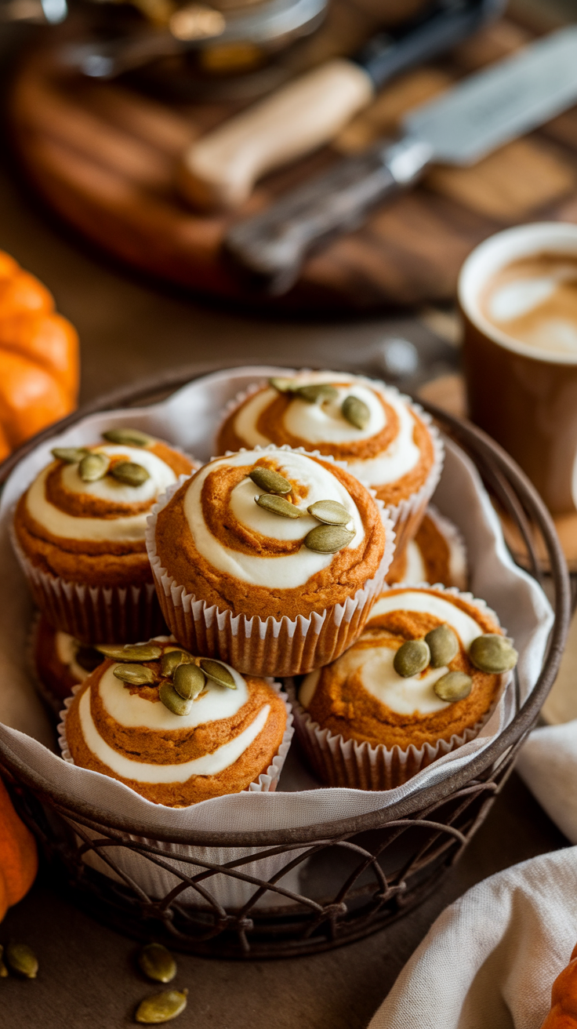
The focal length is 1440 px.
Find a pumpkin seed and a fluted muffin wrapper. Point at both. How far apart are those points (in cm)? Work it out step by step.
Pumpkin seed: pixel (131, 652), depth ≈ 41.9 cm
Fluted muffin wrapper: pixel (270, 632), depth ≈ 41.3 cm
Offset across the image ≈ 4.1 cm
Depth offset = 41.9 − 41.3 = 0.6 cm
Straight-line distance = √(offset across the image² + depth offset²) = √(4.1² + 0.6²) = 4.1 cm
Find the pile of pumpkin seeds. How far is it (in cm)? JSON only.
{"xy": [167, 672], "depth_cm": 41.4}
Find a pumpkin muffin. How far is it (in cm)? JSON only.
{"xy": [270, 560], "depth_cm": 40.9}
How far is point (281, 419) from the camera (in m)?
0.468
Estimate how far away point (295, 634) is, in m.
0.416
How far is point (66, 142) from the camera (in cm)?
72.3
